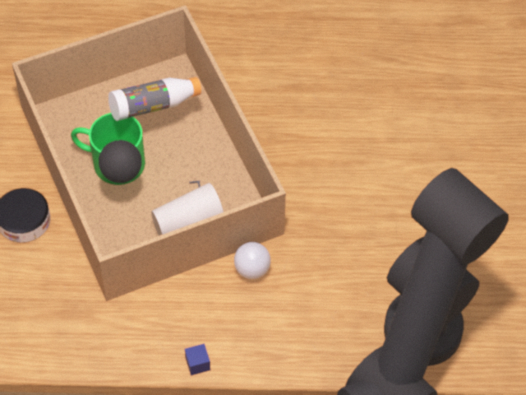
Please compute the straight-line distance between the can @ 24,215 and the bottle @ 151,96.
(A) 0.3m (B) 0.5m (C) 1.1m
(A)
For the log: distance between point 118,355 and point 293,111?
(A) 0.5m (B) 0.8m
(A)
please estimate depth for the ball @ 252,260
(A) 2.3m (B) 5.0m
(A)
